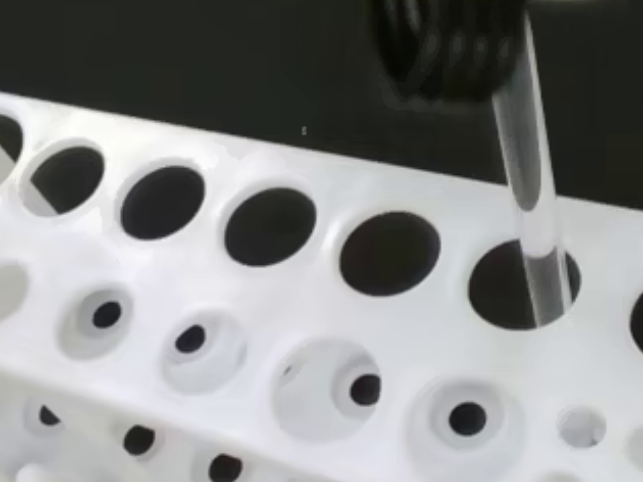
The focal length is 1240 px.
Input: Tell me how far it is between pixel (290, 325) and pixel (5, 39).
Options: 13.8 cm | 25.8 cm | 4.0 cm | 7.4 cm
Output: 25.8 cm
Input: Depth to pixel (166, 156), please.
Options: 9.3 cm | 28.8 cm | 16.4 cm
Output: 28.8 cm
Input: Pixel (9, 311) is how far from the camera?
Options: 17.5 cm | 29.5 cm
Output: 29.5 cm
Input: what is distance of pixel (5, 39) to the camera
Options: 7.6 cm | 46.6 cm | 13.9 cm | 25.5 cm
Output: 46.6 cm
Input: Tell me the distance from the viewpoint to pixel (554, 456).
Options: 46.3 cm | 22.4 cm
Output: 22.4 cm
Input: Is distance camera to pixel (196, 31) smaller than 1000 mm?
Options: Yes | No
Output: Yes
